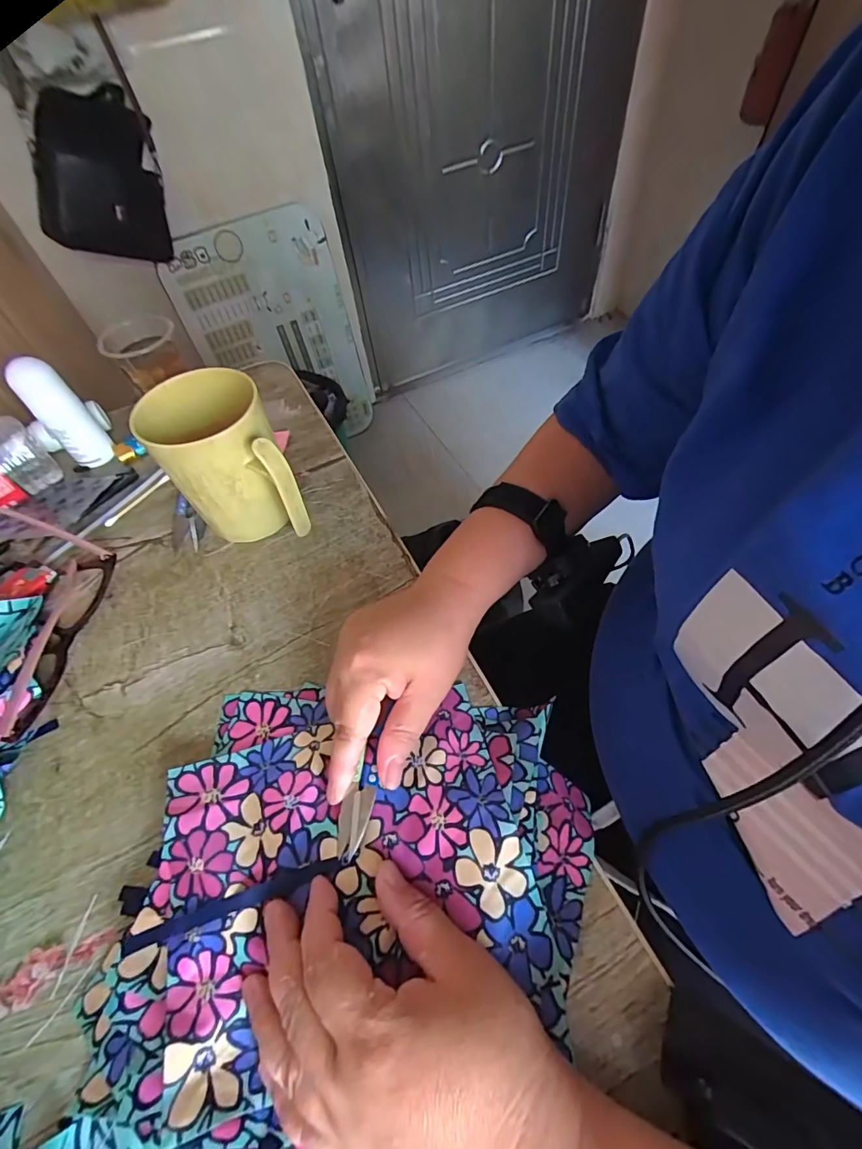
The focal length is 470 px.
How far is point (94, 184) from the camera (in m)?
0.798
